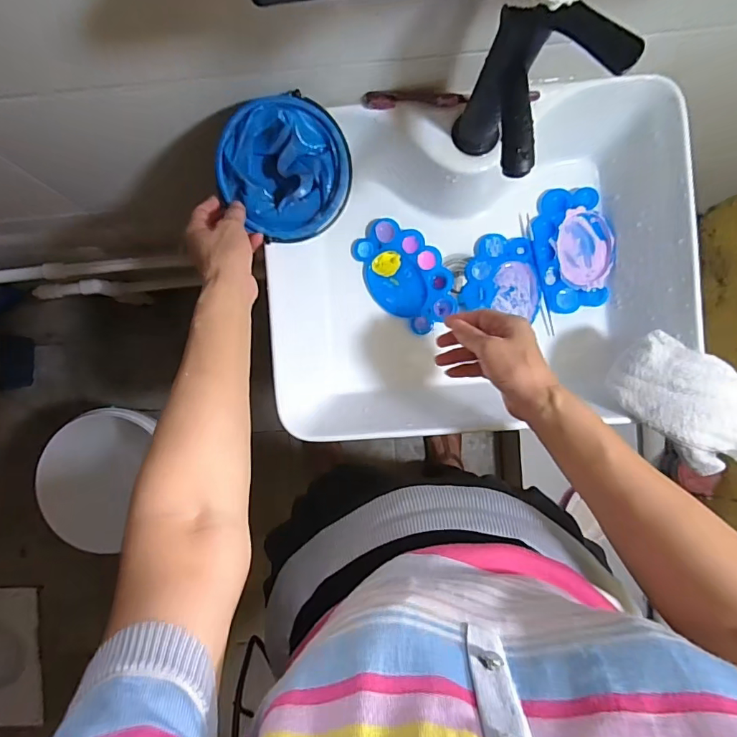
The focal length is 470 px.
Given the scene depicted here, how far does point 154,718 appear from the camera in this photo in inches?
7.74

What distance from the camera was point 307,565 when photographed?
434 mm

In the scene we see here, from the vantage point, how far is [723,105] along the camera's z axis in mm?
867

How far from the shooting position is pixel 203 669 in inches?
9.03

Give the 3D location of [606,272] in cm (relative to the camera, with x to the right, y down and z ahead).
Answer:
(29.7, -12.0, 62.1)

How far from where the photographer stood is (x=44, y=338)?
134.0 centimetres

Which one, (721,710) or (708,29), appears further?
(708,29)

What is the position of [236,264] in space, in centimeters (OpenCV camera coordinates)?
(-12.5, -9.7, 44.1)

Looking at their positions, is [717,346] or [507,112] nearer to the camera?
[507,112]

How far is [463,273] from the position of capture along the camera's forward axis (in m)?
0.646

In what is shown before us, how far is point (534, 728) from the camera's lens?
0.216m

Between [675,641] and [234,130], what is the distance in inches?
21.16

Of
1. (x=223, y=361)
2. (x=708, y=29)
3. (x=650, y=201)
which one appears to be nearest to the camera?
(x=223, y=361)

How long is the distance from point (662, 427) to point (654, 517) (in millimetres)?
177

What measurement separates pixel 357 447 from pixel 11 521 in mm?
1086

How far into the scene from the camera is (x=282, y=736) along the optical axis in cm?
20.3

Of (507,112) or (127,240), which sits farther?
(127,240)

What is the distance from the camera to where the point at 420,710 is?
0.212 m

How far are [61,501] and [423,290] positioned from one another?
91.3cm

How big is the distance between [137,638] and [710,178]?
46.43 inches

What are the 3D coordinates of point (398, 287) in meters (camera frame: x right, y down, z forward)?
(0.037, -0.107, 0.634)

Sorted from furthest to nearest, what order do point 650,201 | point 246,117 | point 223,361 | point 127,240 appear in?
point 127,240
point 650,201
point 246,117
point 223,361

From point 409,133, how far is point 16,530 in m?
1.587
